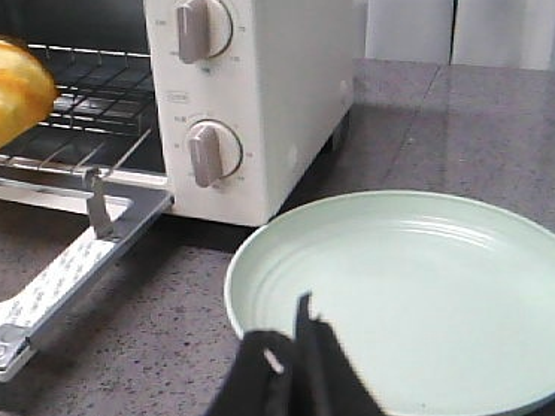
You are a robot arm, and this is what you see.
Camera-to-pixel 391,278 range? Round it.
43 centimetres from the camera.

Camera-to-pale green plate at 415,306 range? Round it.
41 centimetres from the camera.

Camera-to-pixel 485,139 range? Round it.
61 centimetres from the camera.

Camera-to-pixel 314,24 range? Round it.
47 centimetres from the camera.

Camera-to-pixel 9,58 range? Round it.
45 centimetres from the camera.

Camera-to-pixel 412,312 range? Round it.
41 centimetres from the camera.

